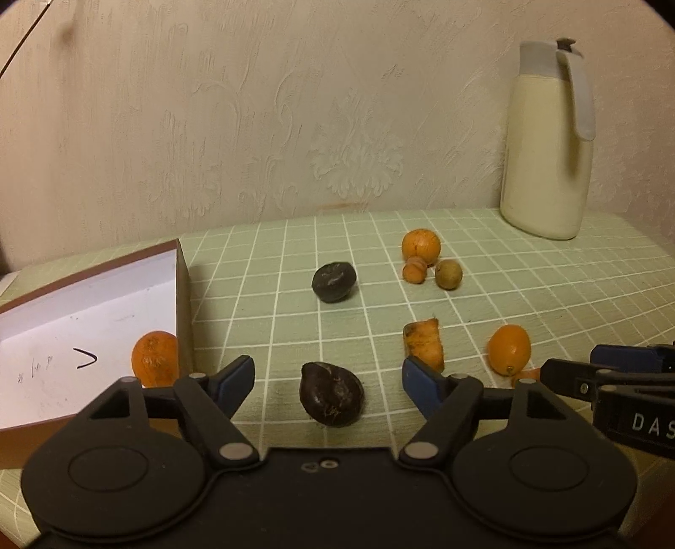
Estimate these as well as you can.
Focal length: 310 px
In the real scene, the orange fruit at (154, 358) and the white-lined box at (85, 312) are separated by 0.194 meters, point to point.
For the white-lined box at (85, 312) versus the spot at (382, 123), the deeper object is the spot at (382, 123).
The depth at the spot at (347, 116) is 0.379 meters.
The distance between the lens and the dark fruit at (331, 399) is 0.159 meters.
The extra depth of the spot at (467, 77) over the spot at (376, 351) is 0.129 meters.
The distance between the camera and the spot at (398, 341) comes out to 0.222 meters.
